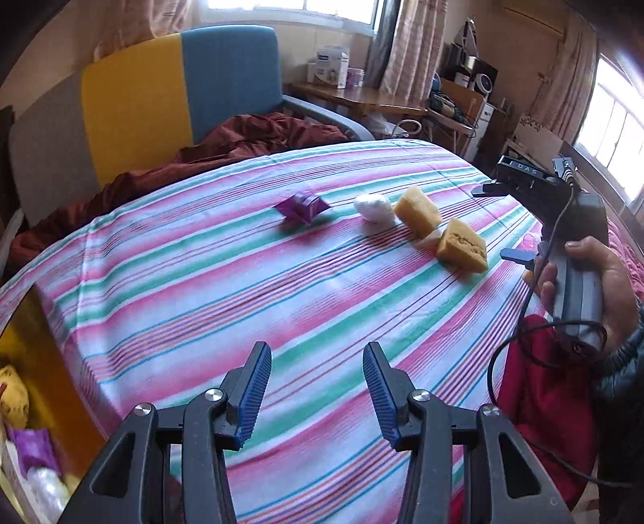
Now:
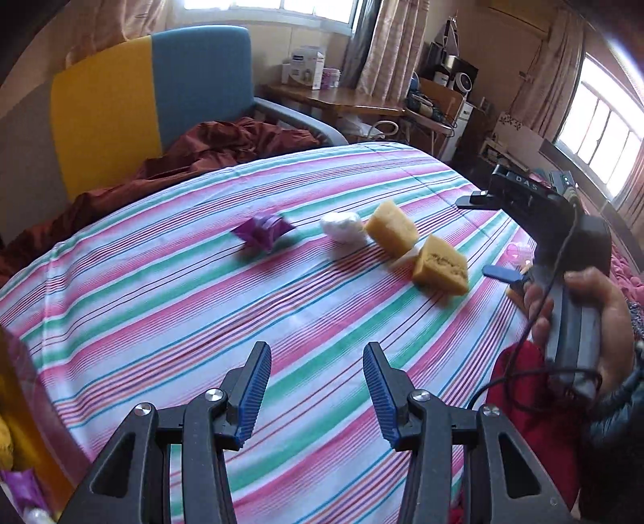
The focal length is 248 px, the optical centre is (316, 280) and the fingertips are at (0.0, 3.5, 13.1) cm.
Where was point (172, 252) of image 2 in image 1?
[216, 224]
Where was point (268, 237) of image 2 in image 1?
[308, 212]
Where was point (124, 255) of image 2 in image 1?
[168, 226]
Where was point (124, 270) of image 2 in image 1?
[169, 238]
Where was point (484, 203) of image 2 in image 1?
[494, 190]
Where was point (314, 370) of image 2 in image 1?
[350, 326]
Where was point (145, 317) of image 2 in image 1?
[191, 278]
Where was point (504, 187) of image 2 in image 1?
[509, 174]
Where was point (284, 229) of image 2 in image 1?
[322, 208]
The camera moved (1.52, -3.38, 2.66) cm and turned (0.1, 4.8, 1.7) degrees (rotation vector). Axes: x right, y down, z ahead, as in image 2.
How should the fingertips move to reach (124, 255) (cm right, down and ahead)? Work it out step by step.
Same point in image 1: (168, 226)
Lens distortion: too large to triangulate
Depth by eye ~ 23.5 cm
Right of the camera ~ -23.5 cm
Down from the camera ~ -3.1 cm
Offset = (right, down, depth) - fingertips = (-23.5, -3.1, 23.5) - (0.0, 3.5, 13.1) = (-23.5, -6.6, 10.4) cm
Between the fingers? no
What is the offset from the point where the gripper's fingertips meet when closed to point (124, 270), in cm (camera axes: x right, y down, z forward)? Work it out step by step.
Same point in image 1: (169, 238)
Lens distortion: too large to triangulate
Depth by eye ~ 22.3 cm
Right of the camera ~ -22.2 cm
Down from the camera ~ -1.2 cm
Offset = (right, down, depth) - fingertips = (-22.2, -1.2, 22.3) - (0.0, 3.5, 13.1) = (-22.2, -4.7, 9.2) cm
Between the fingers? no
